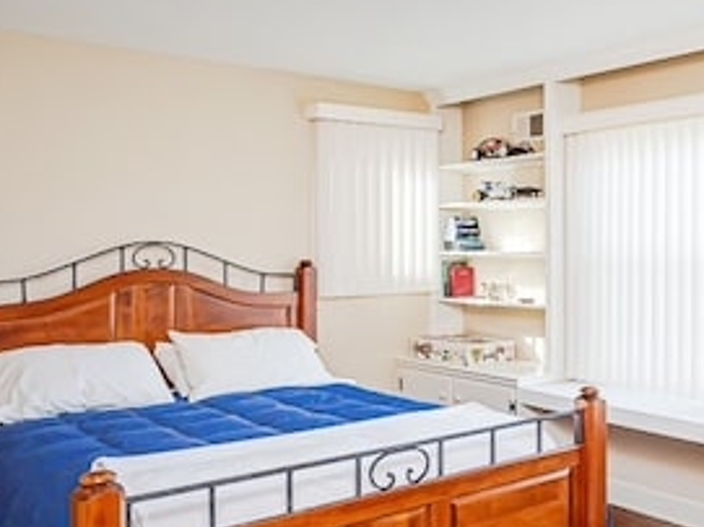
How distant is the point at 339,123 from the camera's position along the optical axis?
5153mm

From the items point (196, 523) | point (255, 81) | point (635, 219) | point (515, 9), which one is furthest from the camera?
point (255, 81)

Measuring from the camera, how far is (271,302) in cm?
494

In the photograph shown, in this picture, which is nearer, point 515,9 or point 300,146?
point 515,9

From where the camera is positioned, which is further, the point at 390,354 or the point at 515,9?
the point at 390,354

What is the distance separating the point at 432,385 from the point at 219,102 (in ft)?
6.57

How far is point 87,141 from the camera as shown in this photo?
14.9ft

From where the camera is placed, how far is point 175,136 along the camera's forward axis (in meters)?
4.77

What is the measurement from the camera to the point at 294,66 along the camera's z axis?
488 cm

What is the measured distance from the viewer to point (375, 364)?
5331mm

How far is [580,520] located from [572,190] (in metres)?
2.09

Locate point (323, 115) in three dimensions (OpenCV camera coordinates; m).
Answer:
(-0.14, -0.86, 5.06)

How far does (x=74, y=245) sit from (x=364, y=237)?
5.19ft

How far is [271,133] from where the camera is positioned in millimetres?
5031

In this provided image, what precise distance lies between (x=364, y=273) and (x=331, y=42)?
1518mm

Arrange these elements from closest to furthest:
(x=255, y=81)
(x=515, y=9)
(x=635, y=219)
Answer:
(x=515, y=9)
(x=635, y=219)
(x=255, y=81)

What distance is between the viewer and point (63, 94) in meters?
4.49

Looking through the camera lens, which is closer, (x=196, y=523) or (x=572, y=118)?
(x=196, y=523)

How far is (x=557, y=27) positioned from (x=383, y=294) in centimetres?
215

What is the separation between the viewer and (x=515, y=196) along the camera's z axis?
5014 mm

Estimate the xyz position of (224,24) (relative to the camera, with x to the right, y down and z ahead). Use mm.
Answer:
(-542, -1079, 4033)

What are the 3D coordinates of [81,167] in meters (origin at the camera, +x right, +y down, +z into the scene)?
(-1.27, -0.47, 4.54)

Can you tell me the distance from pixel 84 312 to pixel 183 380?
22.6 inches
